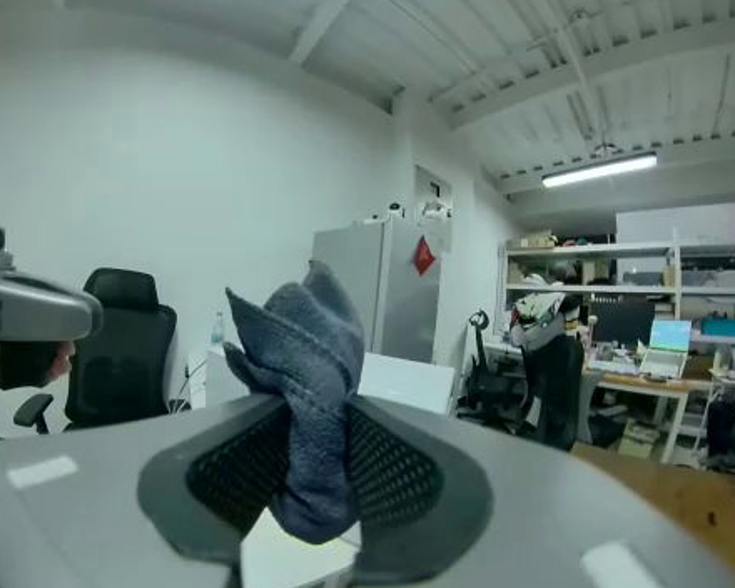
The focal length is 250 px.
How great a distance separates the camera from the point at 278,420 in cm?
9.0

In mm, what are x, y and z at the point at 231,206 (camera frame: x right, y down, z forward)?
(-726, -471, 1179)

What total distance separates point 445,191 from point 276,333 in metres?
2.175

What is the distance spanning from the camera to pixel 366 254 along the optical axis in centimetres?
113.4

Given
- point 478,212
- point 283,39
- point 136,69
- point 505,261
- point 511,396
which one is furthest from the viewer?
point 505,261

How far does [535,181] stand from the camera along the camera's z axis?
2842 mm

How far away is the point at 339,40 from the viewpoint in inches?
50.80

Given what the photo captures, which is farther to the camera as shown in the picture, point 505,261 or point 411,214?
point 505,261

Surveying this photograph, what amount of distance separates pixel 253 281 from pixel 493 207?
3.062m

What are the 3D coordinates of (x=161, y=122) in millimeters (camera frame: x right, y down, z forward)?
(-1058, -899, 874)

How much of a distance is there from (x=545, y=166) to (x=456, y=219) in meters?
1.848

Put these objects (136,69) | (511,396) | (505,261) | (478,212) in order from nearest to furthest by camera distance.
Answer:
1. (136,69)
2. (511,396)
3. (478,212)
4. (505,261)

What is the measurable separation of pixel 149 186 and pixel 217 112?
1.917ft

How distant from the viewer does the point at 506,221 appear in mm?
3347

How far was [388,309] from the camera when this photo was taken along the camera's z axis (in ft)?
3.481

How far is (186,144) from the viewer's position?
0.982m

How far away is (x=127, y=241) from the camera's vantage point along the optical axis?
2.832 ft

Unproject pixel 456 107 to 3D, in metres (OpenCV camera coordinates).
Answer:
(0.890, -1.688, 1.969)

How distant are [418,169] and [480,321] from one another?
1458 millimetres

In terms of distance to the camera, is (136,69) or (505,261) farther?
(505,261)

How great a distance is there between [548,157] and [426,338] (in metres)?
2.822

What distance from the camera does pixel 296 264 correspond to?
57.05 inches

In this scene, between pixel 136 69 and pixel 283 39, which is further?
pixel 283 39
